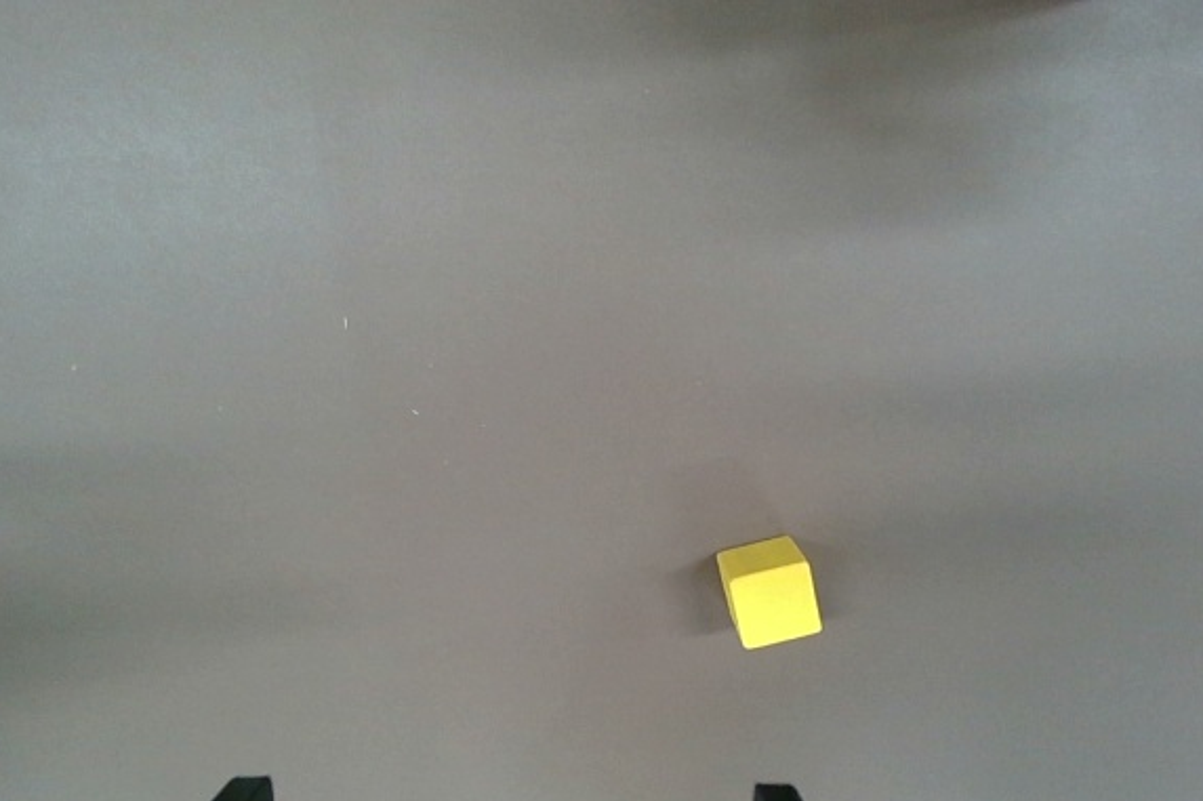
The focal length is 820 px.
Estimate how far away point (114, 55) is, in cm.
44.5
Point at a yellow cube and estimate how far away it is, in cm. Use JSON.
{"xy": [768, 577], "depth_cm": 48.9}
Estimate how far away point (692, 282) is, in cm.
48.1
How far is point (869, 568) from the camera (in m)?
0.537
